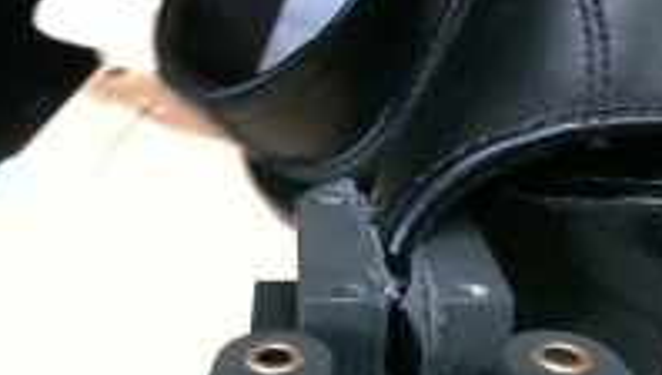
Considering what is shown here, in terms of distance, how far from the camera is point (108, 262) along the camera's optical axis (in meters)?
0.449

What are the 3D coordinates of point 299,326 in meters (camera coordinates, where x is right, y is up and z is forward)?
(-0.004, -0.016, 0.081)

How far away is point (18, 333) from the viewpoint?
44.1cm

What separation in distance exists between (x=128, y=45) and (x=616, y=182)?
443mm

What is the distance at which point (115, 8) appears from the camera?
1.614ft

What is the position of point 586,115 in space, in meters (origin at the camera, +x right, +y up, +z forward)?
(0.030, 0.008, 0.087)

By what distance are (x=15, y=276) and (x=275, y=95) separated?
0.325 m

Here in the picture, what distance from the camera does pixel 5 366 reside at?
1.409ft

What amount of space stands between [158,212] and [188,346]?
100 mm

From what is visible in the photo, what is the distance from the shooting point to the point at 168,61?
23.5 cm

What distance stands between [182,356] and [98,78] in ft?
0.848

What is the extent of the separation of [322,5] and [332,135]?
5.8 centimetres

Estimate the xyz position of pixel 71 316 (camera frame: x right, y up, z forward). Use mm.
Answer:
(-157, -78, 434)

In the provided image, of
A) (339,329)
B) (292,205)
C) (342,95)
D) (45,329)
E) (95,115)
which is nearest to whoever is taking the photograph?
(339,329)

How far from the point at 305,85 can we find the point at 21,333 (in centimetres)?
30.9

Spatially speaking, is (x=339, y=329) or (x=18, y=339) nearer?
(x=339, y=329)

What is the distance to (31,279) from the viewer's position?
0.462 meters

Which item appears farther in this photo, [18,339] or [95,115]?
[95,115]

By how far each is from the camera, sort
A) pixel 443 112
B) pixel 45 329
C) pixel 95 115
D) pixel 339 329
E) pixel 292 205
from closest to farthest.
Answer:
pixel 339 329, pixel 443 112, pixel 292 205, pixel 45 329, pixel 95 115

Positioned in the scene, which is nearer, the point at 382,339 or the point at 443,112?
the point at 382,339

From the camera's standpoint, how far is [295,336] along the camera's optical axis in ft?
0.247

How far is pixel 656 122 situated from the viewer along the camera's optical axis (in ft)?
0.279

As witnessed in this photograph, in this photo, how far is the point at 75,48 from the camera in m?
0.601
